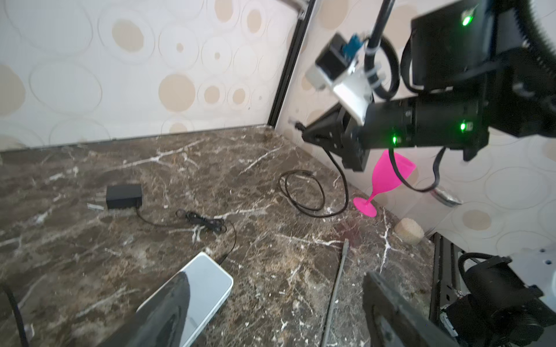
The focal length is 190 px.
approach-axis distance from the gripper tips to the black adapter seen at (124,195)	9 in
the black adapter seen at (124,195) left/right of gripper	left
